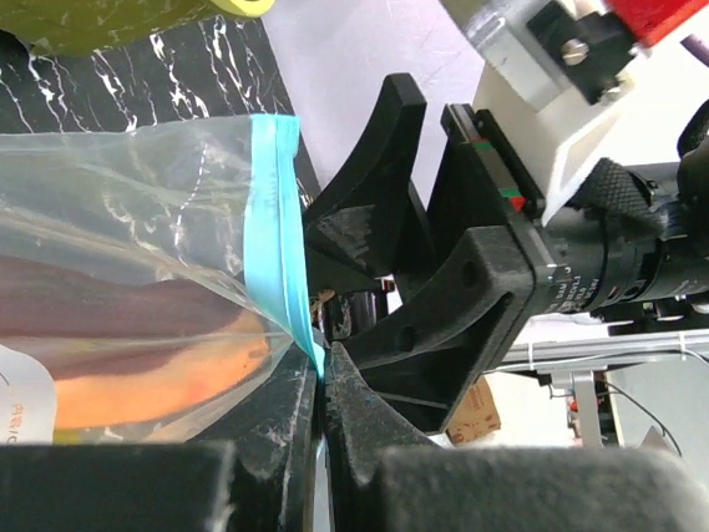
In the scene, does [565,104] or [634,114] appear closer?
[565,104]

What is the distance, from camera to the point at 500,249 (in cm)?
15.2

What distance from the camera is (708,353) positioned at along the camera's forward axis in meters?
0.77

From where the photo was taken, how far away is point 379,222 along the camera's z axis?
227 millimetres

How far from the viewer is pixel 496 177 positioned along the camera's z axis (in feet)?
0.55

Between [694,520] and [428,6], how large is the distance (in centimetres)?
74.0

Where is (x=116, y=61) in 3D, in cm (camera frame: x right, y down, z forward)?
(-19.9, -17.1, 44.2)

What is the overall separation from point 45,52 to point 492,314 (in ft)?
1.20

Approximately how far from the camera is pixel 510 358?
85.6 cm

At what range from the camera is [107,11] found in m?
0.31

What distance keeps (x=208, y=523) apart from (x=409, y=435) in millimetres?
52

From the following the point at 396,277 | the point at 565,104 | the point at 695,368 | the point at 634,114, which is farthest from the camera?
the point at 695,368

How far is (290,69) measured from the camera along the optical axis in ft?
2.48

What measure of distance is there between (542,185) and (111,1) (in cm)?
26.8

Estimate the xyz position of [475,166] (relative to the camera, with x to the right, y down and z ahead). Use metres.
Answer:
(0.038, -0.032, 0.174)

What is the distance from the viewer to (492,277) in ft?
0.48

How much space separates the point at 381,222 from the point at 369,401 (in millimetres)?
139

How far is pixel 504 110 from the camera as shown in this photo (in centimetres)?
17.8

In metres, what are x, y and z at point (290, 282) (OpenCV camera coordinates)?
(-0.015, 0.004, 0.124)

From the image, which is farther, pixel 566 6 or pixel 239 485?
pixel 566 6

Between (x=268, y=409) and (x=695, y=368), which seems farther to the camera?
(x=695, y=368)

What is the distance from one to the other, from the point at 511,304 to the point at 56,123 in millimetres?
359

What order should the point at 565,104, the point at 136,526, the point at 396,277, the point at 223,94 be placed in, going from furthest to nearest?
1. the point at 223,94
2. the point at 396,277
3. the point at 565,104
4. the point at 136,526
